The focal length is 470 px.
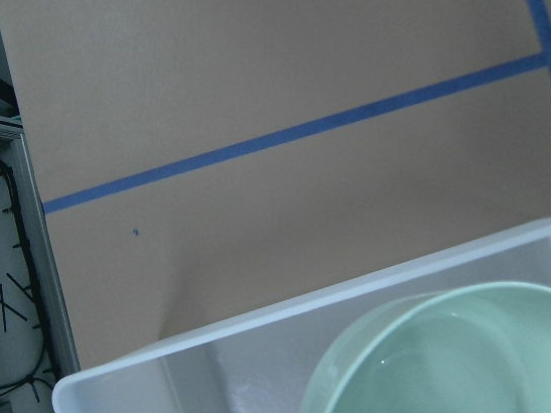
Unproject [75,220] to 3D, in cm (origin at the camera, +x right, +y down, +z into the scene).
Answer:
(-16.5, 1.1, 38.4)

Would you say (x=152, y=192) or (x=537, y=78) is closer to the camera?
(x=537, y=78)

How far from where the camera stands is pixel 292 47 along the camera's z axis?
1.121ft

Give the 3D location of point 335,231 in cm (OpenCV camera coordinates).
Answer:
(4.3, 1.8, 33.5)

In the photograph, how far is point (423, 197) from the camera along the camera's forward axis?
32.1cm

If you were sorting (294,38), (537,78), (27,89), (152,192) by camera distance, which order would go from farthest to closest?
1. (27,89)
2. (152,192)
3. (294,38)
4. (537,78)

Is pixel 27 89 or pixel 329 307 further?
pixel 27 89

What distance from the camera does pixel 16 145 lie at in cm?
121.9

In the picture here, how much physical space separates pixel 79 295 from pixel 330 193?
0.223 metres

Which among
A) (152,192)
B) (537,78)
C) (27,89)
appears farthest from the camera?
(27,89)

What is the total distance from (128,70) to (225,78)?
0.270 ft

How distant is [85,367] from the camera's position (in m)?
0.384

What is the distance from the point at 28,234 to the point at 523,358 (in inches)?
49.30

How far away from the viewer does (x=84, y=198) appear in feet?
1.253

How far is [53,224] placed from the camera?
389mm

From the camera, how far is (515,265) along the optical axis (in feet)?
1.009

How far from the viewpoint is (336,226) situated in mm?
335

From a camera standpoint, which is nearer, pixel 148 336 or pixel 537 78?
pixel 537 78

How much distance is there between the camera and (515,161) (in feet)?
1.011

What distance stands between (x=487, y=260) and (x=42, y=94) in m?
0.368

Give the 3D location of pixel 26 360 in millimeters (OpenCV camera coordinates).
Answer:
(-651, 402, 1213)

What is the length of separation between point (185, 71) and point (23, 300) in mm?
1096

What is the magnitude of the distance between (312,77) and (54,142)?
22.0 centimetres
